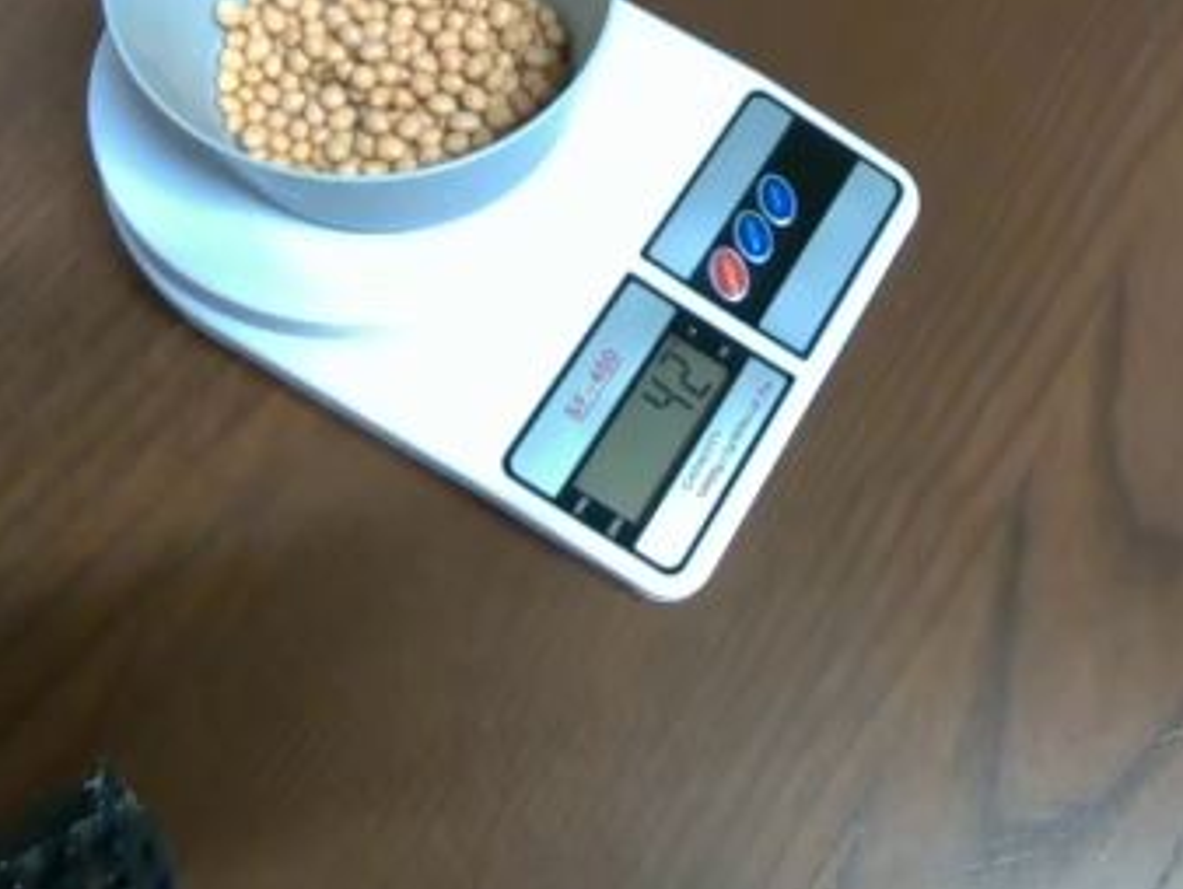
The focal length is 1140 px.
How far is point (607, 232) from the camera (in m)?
0.32
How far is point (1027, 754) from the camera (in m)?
0.31
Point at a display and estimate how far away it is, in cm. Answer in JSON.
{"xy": [677, 390], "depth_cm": 31.4}
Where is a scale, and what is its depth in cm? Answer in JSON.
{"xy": [582, 337], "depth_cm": 31.1}
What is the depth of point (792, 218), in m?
0.34
